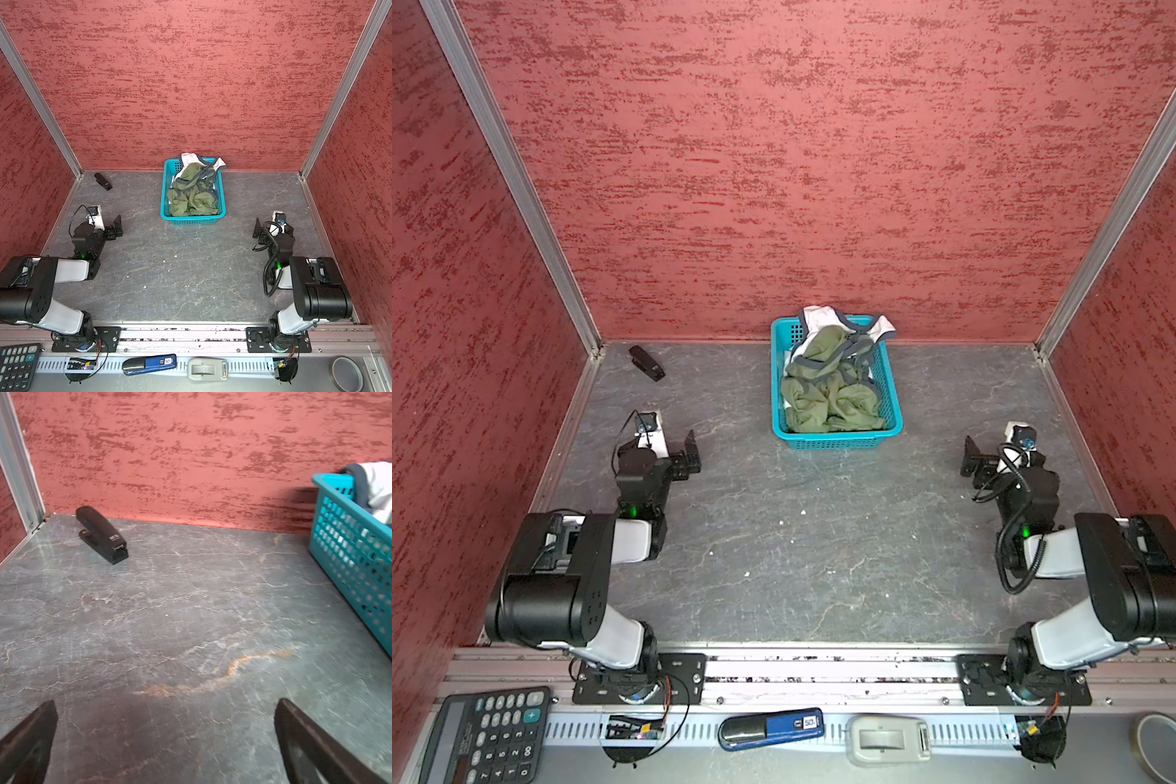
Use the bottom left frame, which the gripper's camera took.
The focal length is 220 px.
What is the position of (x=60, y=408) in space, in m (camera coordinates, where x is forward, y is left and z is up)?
(0.319, 0.215, 0.267)

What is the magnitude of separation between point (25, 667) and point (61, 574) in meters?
0.130

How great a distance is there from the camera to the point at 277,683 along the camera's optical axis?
22.6cm

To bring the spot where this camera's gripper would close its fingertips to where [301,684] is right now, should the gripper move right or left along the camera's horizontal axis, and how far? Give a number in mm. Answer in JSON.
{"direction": "right", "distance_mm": 114}

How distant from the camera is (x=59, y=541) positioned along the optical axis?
33.2cm

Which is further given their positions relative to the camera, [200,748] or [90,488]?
[90,488]

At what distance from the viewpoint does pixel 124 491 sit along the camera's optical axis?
1.338 feet

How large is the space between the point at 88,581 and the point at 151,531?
0.155m

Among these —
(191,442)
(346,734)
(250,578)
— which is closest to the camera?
(346,734)

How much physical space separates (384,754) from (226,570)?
230 millimetres

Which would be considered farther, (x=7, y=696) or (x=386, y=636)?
(x=386, y=636)

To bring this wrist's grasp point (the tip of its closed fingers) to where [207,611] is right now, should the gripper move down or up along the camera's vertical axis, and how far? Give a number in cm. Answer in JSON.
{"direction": "up", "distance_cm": 2.3}

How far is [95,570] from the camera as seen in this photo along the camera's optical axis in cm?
29.9

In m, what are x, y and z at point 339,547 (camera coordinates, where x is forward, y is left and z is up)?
(0.325, -0.188, 0.050)

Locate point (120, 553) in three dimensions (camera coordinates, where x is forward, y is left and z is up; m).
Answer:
(0.314, 0.113, 0.048)

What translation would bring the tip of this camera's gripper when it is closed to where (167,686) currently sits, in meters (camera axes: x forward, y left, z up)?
(0.110, 0.013, -0.035)

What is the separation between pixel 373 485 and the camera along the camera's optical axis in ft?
1.190

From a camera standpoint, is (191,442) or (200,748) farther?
(191,442)

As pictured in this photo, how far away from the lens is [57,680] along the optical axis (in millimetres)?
187

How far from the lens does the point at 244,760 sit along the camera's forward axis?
17.5cm

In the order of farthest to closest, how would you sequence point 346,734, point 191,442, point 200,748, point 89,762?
1. point 191,442
2. point 346,734
3. point 200,748
4. point 89,762

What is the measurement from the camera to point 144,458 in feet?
1.229

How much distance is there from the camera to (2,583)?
25.3 cm

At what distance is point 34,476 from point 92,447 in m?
0.131

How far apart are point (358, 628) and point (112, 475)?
43.3 cm

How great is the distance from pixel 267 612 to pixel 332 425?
0.968 ft

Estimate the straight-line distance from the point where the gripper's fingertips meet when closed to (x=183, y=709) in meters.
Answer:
0.110
